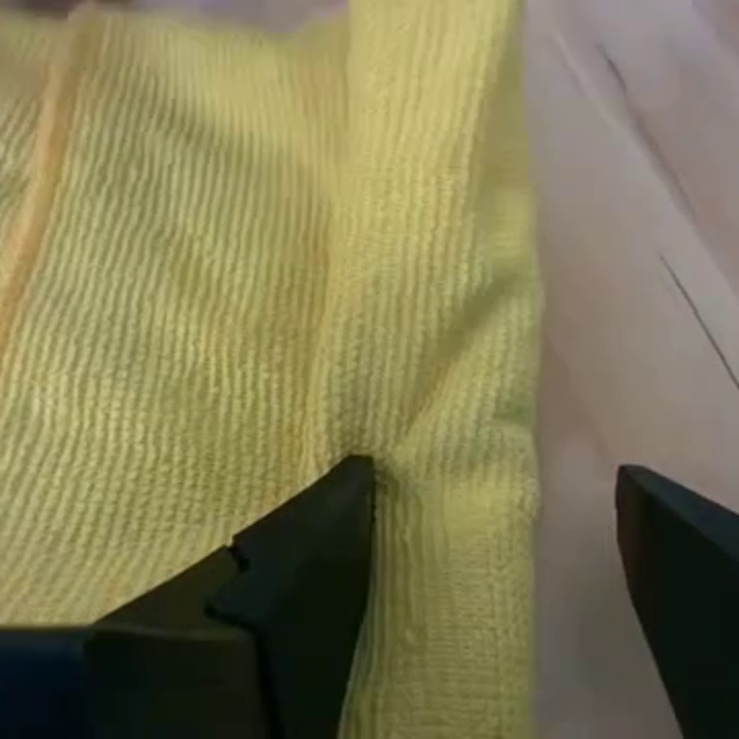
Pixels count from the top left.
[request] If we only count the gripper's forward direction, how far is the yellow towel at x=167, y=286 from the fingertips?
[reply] about 27mm
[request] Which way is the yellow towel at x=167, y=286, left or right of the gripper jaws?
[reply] left
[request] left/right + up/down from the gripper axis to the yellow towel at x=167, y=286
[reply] left 61mm, up 28mm
